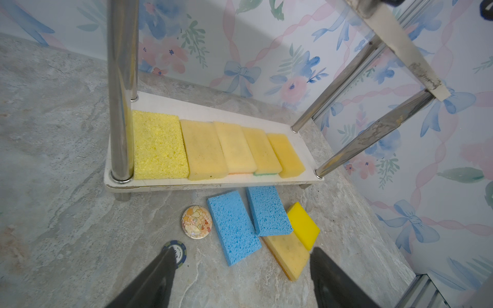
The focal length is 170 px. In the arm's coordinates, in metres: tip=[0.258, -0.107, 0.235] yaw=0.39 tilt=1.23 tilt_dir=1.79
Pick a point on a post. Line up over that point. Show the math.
Post: pixel (120, 87)
Where the gripper would land: (168, 299)
Error right in the picture ~ -0.102 m
Error up in the picture ~ 0.107 m
Picture right, in the arm's axes = (cos(yaw), sin(yaw)) = (cos(0.39), sin(0.39)) = (0.925, 0.380)
Picture up, in the arm's axes = (-sin(yaw), cos(yaw)) = (-0.380, 0.925)
Move = error right * picture right + error up * picture up = -0.102 * (0.925, 0.380) + 0.107 * (-0.380, 0.925) = (-0.135, 0.060) m
New position = tip + move = (0.258, -0.107) + (-0.135, 0.060) = (0.123, -0.047) m
Length of the move = sqrt((-0.135)**2 + 0.060**2) = 0.148 m
Already lined up (within 0.02 m)? 0.148 >= 0.02, so no
